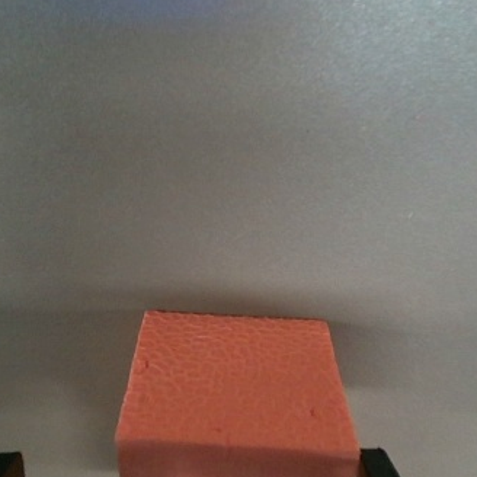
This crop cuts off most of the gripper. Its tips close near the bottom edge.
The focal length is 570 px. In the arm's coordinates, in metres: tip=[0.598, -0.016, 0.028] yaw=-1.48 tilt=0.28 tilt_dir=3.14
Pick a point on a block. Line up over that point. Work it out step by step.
Block: pixel (237, 467)
Going straight down, the gripper lands at: (192, 461)
Gap right in the picture: about 0.014 m
Gap up in the picture: about 0.021 m
Picture right, in the arm's axes = (cos(yaw), sin(yaw)) = (cos(-1.48), sin(-1.48)) = (0.091, -0.996)
Picture up, in the arm's axes = (-sin(yaw), cos(yaw)) = (0.996, 0.091)
Move = gap right * picture right + gap up * picture up = 0.014 * (0.091, -0.996) + 0.021 * (0.996, 0.091) = (0.022, -0.012) m
Goal = tip + move = (0.598, -0.016) + (0.022, -0.012) = (0.620, -0.028) m
Distance to move = sqrt(0.022^2 + (-0.012)^2) = 0.025 m
Already lined up (within 0.02 m)? 0.025 >= 0.02, so no
